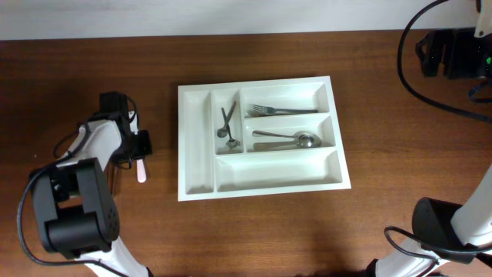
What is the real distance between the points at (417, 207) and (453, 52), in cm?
23.0
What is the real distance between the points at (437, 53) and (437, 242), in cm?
26.1
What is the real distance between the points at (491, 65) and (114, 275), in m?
0.627
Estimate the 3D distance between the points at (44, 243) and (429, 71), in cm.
59.7
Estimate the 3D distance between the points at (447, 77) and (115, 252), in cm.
55.9
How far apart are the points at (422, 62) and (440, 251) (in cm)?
27.6
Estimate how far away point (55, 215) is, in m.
0.480
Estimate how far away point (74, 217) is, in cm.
48.8
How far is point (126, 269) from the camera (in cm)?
59.7
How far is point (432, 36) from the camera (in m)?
0.491
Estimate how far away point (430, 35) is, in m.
0.493
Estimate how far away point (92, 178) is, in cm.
48.5
